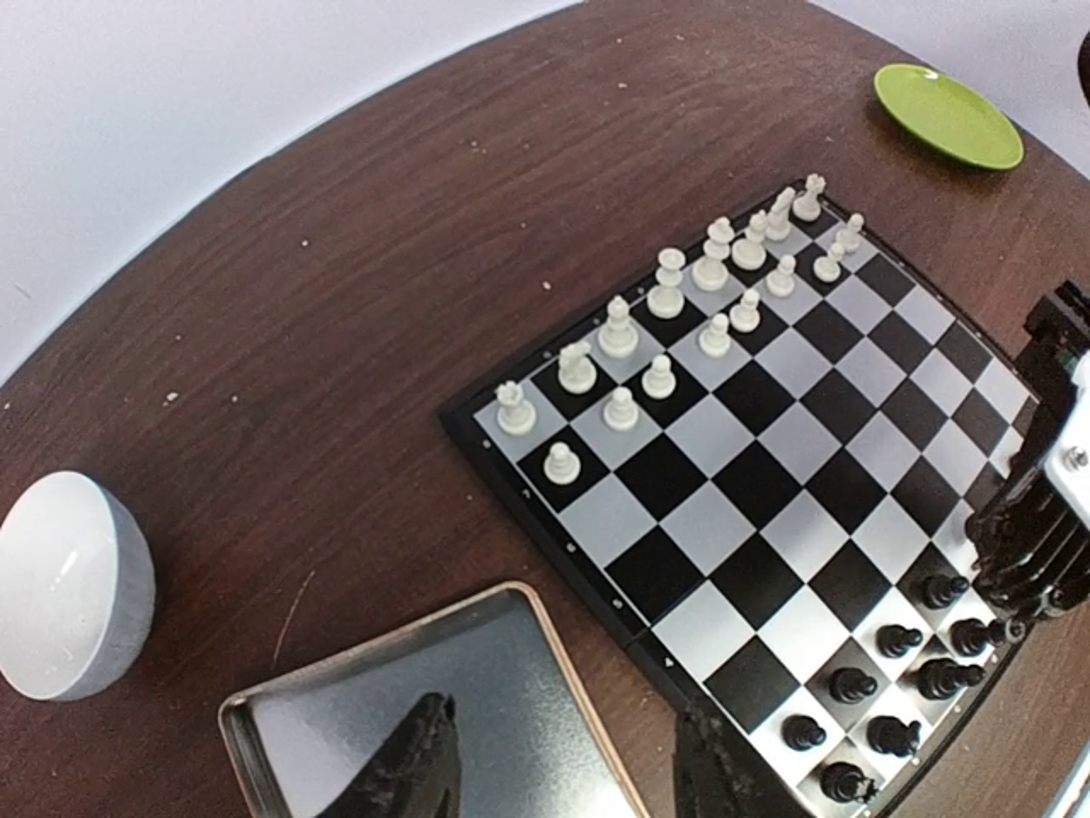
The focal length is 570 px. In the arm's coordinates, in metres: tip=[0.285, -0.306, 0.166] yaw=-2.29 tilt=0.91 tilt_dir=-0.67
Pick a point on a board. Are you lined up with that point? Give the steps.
Board: pixel (743, 535)
Where the gripper would land if lowered vertically: (585, 710)
Gap right in the picture ≈ 0.070 m
Gap up in the picture ≈ 0.073 m
Picture right, in the arm's axes = (cos(yaw), sin(yaw)) = (cos(-2.29), sin(-2.29)) = (-0.659, -0.752)
Picture up, in the arm's axes = (-sin(yaw), cos(yaw)) = (0.752, -0.659)
Move = gap right × picture right + gap up × picture up = 0.070 × (-0.659, -0.752) + 0.073 × (0.752, -0.659) = (0.009, -0.101) m
Target = tip + move = (0.285, -0.306) + (0.009, -0.101) = (0.294, -0.407) m
Distance to move = √(0.009² + (-0.101)²) = 0.101 m
Lined up (within 0.02 m)? 0.101 ≥ 0.02, so no
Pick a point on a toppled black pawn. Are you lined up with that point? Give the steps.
Toppled black pawn: pixel (891, 737)
Where the gripper would land if lowered vertically: (585, 710)
Gap right in the picture ≈ 0.127 m
Gap up in the picture ≈ -0.023 m
Picture right, in the arm's axes = (cos(yaw), sin(yaw)) = (cos(-2.29), sin(-2.29)) = (-0.659, -0.752)
Picture up, in the arm's axes = (-sin(yaw), cos(yaw)) = (0.752, -0.659)
Move = gap right × picture right + gap up × picture up = 0.127 × (-0.659, -0.752) + (-0.023) × (0.752, -0.659) = (-0.101, -0.080) m
Target = tip + move = (0.285, -0.306) + (-0.101, -0.080) = (0.184, -0.386) m
Distance to move = √((-0.101)² + (-0.080)²) = 0.129 m
Lined up (within 0.02 m)? 0.129 ≥ 0.02, so no
